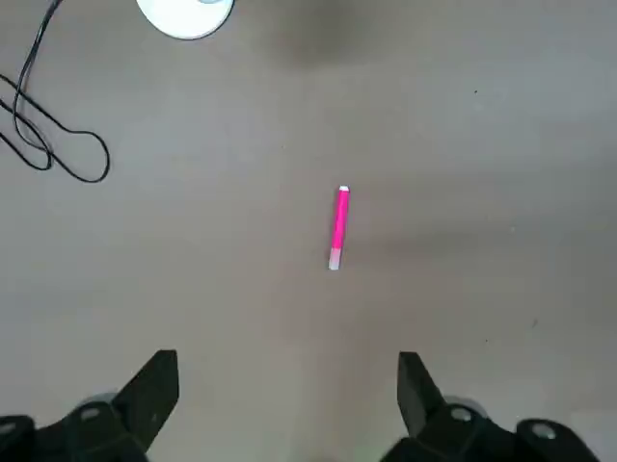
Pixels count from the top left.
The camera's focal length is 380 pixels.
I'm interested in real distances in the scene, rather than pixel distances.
[request] how far point [484, 344] from point [125, 248]
[reply] 24.1 inches
[request] From this vantage point, how far off is point [468, 310]?
[reply] 24.3 inches
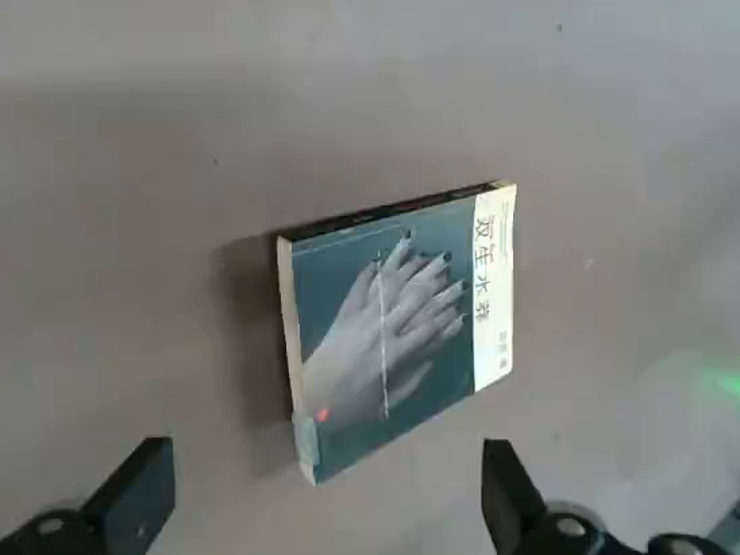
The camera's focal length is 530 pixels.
[request] how far point [656, 423] from point [269, 500]
[reply] 23.0 inches
[request] From this vantage point, how far off is point [92, 384]?
[reply] 10.6 inches
